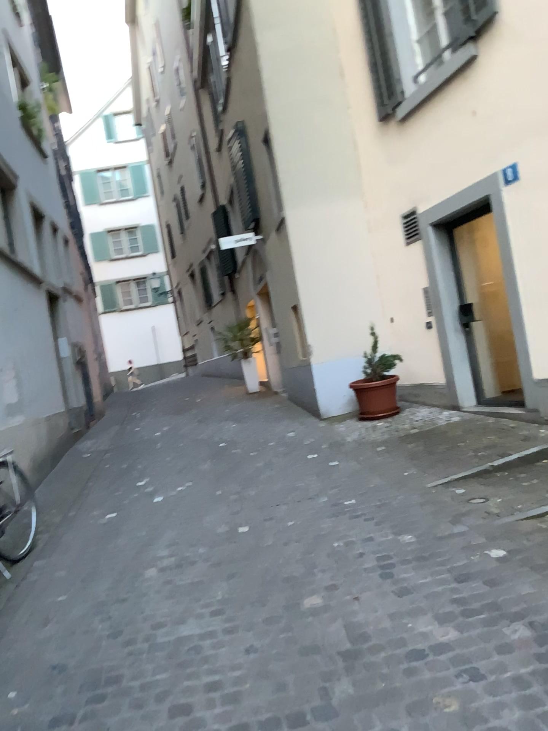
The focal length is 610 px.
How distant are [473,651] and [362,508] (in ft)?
5.92

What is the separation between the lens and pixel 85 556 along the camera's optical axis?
12.9 ft

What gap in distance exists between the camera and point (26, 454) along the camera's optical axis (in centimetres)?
499

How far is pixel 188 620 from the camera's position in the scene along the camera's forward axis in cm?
292

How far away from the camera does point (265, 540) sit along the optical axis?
3826mm

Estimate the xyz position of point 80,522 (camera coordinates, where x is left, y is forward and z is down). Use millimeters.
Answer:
(1481, 4668, 1267)

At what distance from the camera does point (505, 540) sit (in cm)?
333

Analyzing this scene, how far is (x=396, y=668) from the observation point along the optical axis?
231cm

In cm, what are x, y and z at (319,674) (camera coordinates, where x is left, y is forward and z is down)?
(-18, 236, 123)

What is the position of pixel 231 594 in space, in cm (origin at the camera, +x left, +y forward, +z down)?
(21, 313, 122)

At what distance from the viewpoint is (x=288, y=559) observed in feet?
11.4

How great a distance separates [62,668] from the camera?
2643 mm

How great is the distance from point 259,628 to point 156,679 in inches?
20.1

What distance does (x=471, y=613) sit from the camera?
262 centimetres
